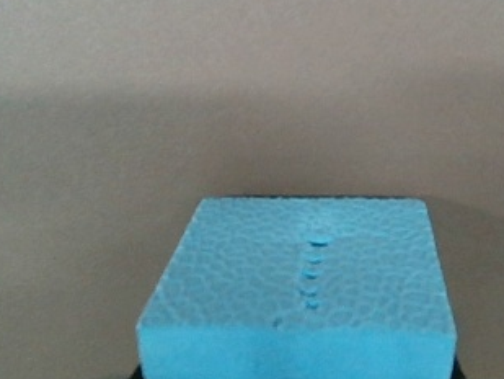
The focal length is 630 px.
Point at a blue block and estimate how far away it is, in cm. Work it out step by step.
Position in the image: (297, 327)
Opposite edges: (141, 356), (454, 356)
Apparent span = 454 - 141 = 313 px
Real span: about 5.6 cm
Distance from the camera = focal length * real span / apparent span = 630 * 5.6 / 313 = 11.3 cm
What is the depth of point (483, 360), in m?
0.186
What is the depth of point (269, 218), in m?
0.152
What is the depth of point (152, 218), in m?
0.174
